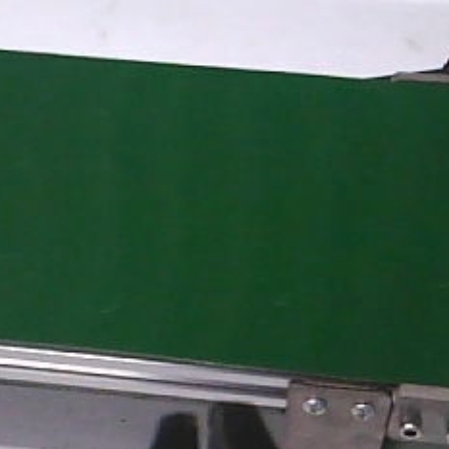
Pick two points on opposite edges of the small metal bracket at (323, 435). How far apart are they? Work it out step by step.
Physical size ≈ 3.2 cm
Endpoints: (286, 432), (382, 440)
Apparent size = √((382 - 286)² + (440 - 432)²) = 96 px
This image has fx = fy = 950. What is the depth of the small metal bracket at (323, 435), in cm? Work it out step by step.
Distance from the camera = focal length × physical size / apparent size = 950 × 3.2 / 96 = 31.7 cm
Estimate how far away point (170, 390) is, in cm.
31.4
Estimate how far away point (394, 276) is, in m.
0.329
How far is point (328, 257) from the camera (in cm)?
33.4
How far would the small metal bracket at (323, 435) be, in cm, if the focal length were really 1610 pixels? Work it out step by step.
Distance from the camera = focal length × physical size / apparent size = 1610 × 3.2 / 96 = 53.7 cm
